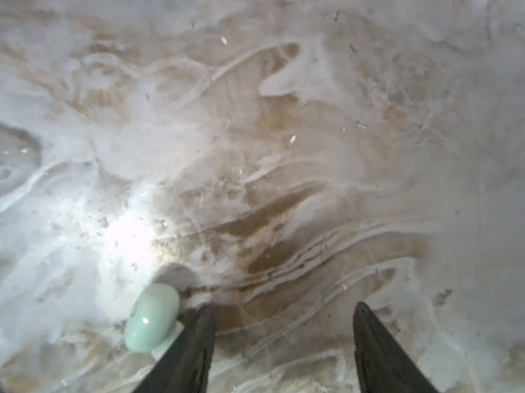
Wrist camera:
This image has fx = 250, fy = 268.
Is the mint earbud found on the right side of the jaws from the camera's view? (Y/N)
N.
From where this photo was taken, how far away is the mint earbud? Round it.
0.09 meters.
